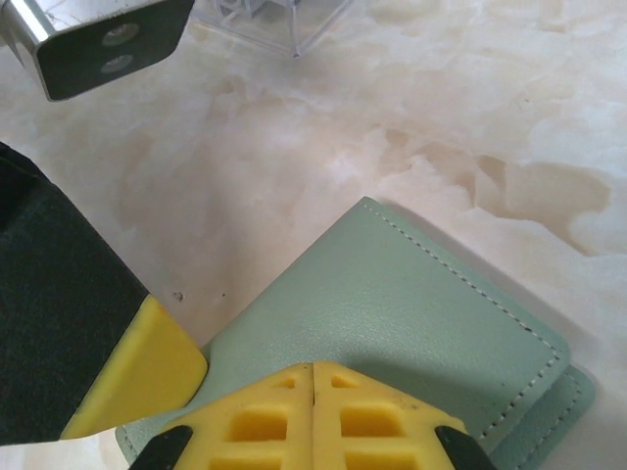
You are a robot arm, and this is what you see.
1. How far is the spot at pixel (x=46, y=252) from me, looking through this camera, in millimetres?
78 mm
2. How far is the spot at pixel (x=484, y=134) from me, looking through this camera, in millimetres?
137 mm
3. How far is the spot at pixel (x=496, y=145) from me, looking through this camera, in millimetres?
133 mm
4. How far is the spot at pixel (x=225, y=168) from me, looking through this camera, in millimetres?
168 mm
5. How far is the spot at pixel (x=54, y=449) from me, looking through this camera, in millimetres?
129 mm
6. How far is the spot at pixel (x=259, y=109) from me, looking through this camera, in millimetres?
179 mm
